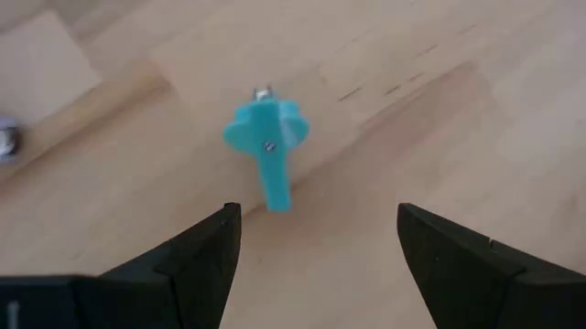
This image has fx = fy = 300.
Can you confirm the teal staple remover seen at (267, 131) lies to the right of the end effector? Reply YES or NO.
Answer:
NO
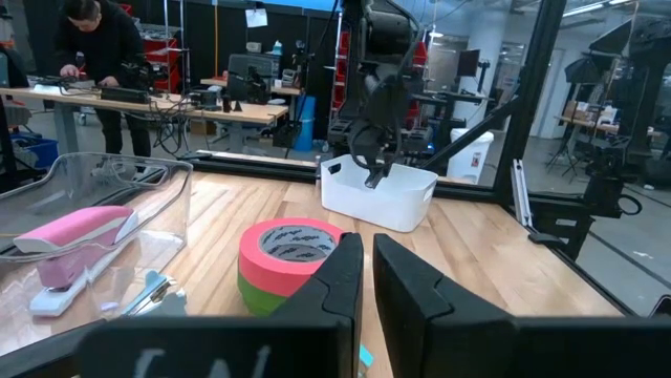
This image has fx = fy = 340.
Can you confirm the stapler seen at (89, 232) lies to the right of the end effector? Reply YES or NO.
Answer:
NO
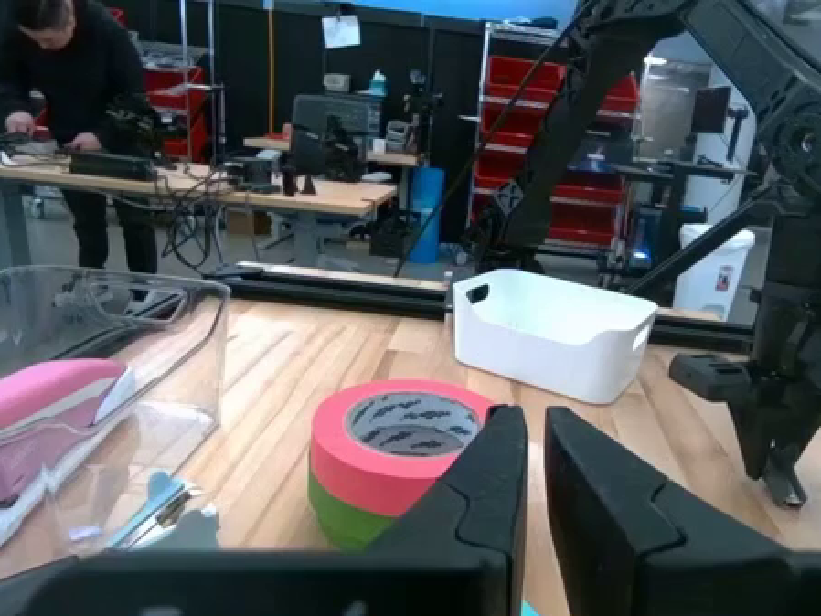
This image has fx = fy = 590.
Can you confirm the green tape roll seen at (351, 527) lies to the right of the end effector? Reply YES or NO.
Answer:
NO
